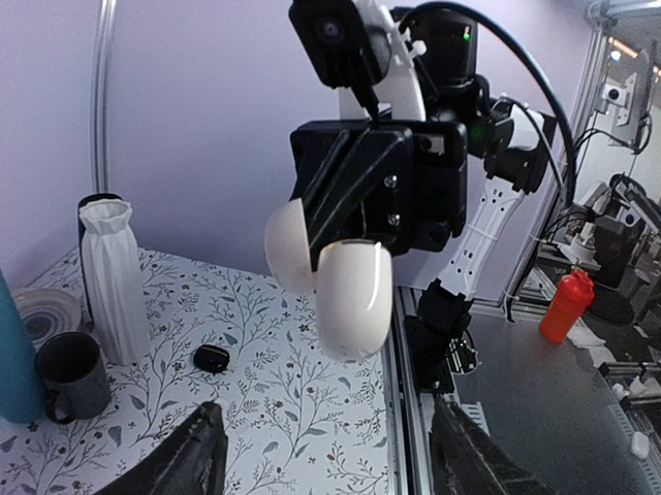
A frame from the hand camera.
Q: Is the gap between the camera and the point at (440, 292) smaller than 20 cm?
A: no
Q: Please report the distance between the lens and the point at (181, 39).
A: 59.0 cm
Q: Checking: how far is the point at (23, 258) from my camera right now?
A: 51.0 cm
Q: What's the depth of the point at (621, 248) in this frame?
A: 174.5 cm
